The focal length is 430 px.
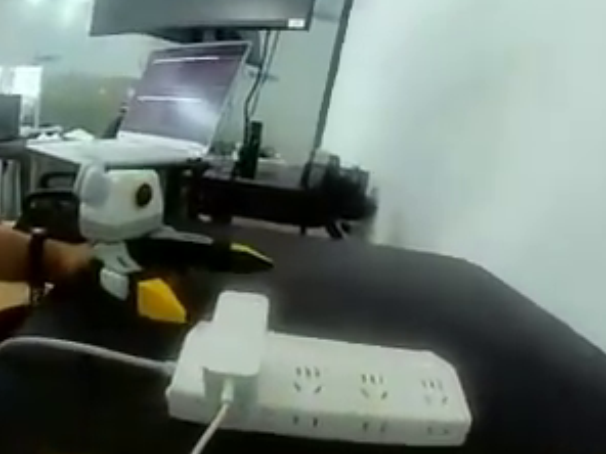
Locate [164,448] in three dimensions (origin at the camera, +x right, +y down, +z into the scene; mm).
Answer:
(-83, 125, 217)

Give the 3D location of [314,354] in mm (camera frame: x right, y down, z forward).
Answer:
(7, 90, 297)

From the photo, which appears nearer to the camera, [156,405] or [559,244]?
[156,405]

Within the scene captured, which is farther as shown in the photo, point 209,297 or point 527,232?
point 527,232

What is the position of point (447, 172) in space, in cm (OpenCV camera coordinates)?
(37.3, -14.7, 108.3)

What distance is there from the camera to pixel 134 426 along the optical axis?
23.0 centimetres

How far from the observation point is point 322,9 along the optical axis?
2.74 metres

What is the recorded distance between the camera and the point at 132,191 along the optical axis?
384 mm

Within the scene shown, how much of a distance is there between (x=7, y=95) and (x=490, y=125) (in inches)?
108.70

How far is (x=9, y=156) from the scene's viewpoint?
197.9 cm

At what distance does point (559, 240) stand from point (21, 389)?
29.28 inches

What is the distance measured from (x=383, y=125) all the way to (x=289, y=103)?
1.35 metres

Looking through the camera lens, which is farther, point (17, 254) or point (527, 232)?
point (527, 232)

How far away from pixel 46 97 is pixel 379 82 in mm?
2460

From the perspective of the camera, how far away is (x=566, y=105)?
650mm

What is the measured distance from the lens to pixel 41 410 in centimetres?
21.9

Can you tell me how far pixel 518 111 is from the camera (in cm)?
79.6

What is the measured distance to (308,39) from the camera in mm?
2792

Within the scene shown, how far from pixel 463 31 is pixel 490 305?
851 millimetres

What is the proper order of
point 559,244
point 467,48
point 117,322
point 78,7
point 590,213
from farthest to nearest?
1. point 78,7
2. point 467,48
3. point 559,244
4. point 590,213
5. point 117,322

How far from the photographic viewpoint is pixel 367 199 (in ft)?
5.30

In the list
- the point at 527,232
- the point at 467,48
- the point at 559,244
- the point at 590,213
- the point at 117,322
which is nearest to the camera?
the point at 117,322

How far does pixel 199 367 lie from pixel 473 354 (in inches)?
11.65
